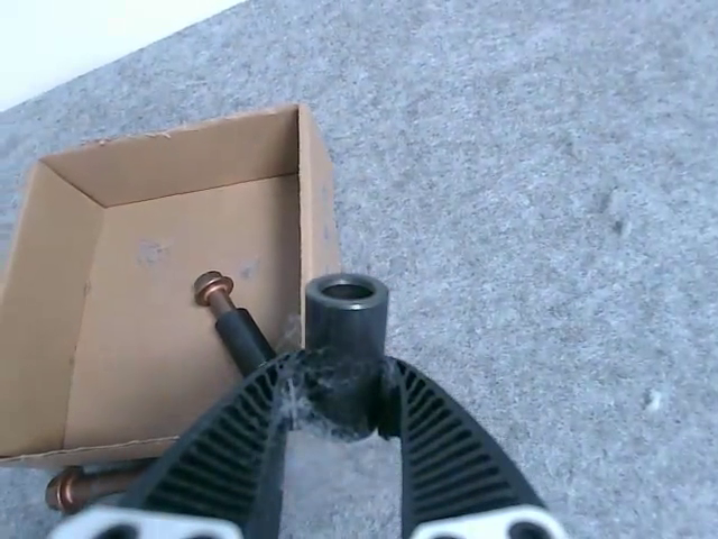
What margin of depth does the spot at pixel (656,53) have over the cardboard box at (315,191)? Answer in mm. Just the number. 49
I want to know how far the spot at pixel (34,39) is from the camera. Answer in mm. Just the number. 346
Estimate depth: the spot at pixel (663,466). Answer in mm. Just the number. 201
